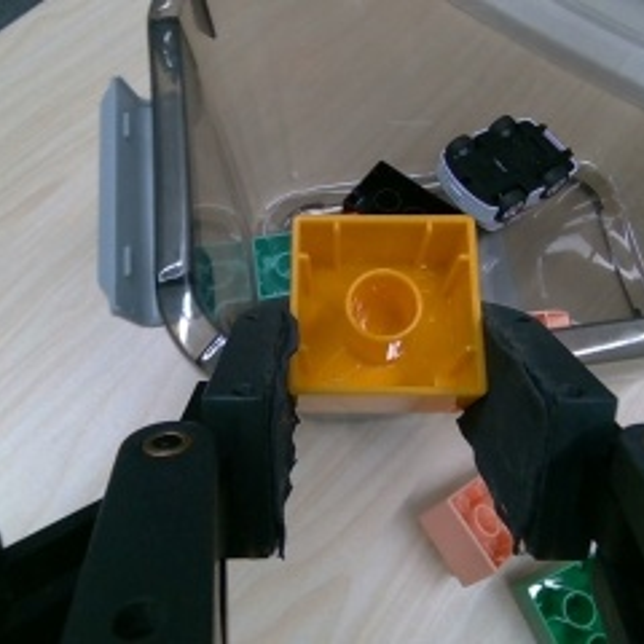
Input: What's the z-distance of the small black-and-white toy car from the camera? Answer in a sentence.
Output: The small black-and-white toy car appears at a camera distance of 0.27 meters.
Input: How wide is the small black-and-white toy car, for grasping purposes? Answer in a sentence.
Output: A grasp on the small black-and-white toy car requires a jaw opening of about 0.05 meters.
Input: What's the distance to the salmon brick at (x=468, y=524) from the camera position? Answer in a sentence.
Output: The salmon brick at (x=468, y=524) appears at a camera distance of 0.23 meters.
Input: How do the green brick at (x=567, y=607) and the orange brick at (x=382, y=312) compare, which is closer to the camera? Answer in a sentence.
Output: In the depth comparison of the green brick at (x=567, y=607) and the orange brick at (x=382, y=312), the closer one is the orange brick.
